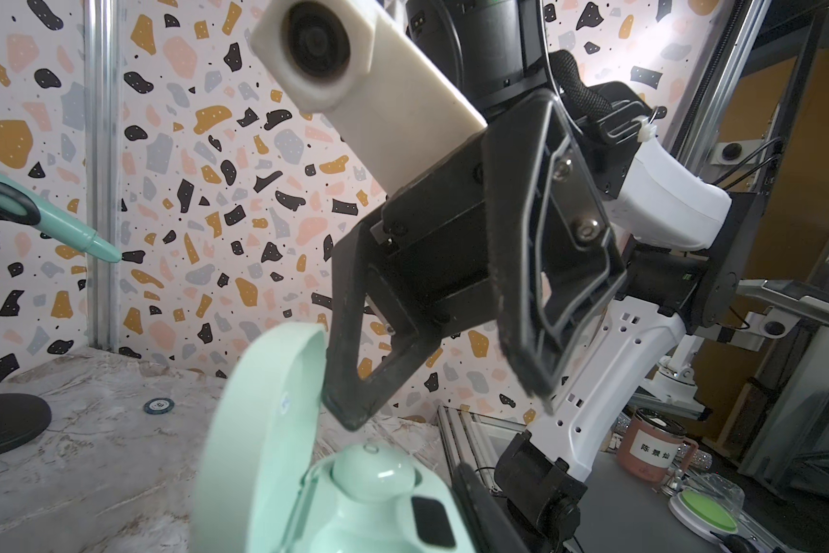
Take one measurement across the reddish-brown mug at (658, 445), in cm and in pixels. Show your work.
True size ≈ 12.1 cm
Opposite edges: (643, 478), (671, 419)
Size in the image = sqrt((671 - 643)^2 + (478 - 419)^2) = 65 px
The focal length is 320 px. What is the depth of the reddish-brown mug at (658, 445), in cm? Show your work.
Distance from the camera = focal length * true size / size in the image = 320 * 12.1 / 65 = 59.6 cm
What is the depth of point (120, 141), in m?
0.60
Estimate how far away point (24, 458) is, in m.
0.39
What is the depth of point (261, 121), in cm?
60.2
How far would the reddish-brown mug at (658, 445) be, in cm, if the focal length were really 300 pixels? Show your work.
Distance from the camera = focal length * true size / size in the image = 300 * 12.1 / 65 = 55.8 cm
